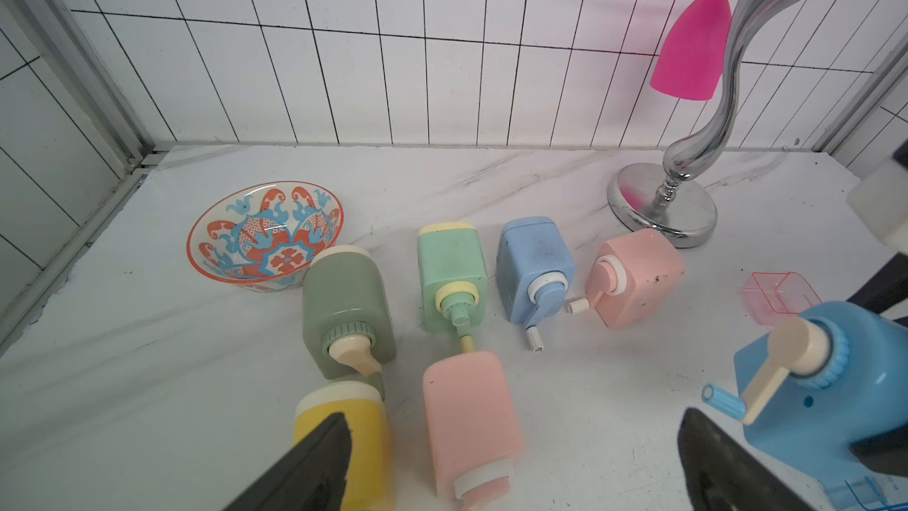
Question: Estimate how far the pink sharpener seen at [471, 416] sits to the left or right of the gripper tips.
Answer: 1.7 cm to the left

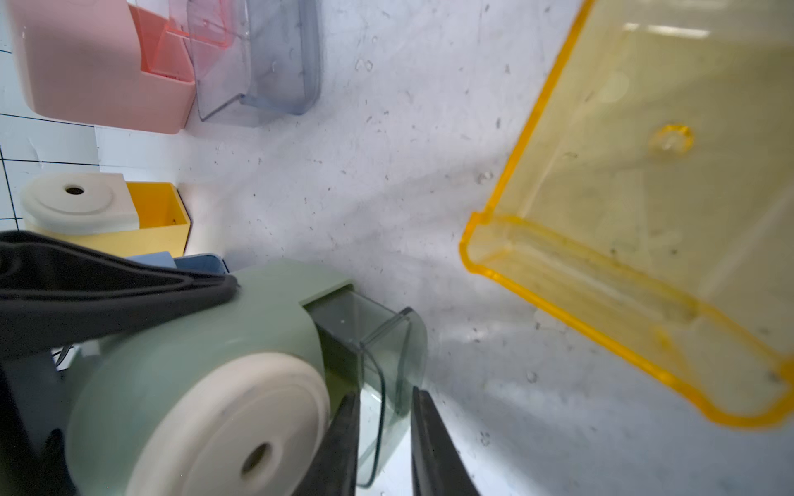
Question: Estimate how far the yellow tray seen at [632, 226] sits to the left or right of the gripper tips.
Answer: 5.8 cm to the right

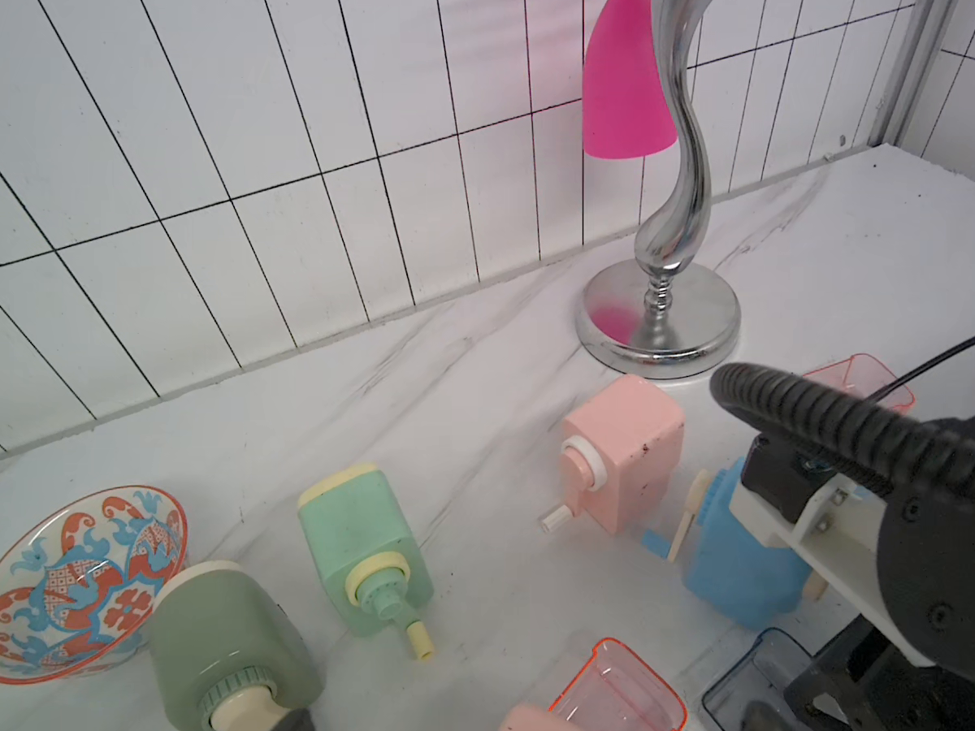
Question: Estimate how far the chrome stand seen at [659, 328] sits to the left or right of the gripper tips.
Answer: 13.3 cm to the right

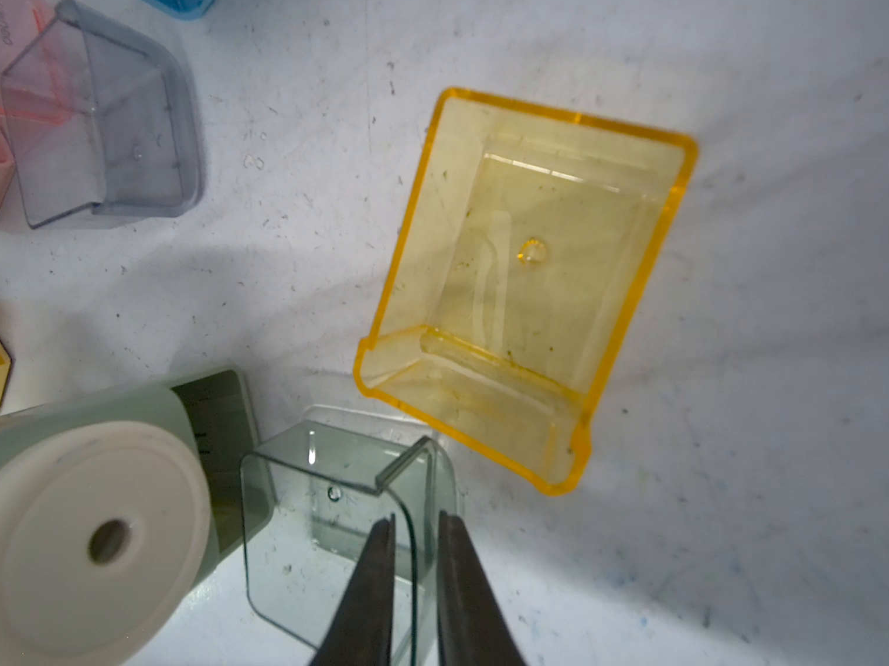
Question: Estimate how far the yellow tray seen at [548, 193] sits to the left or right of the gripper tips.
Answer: 3.1 cm to the right

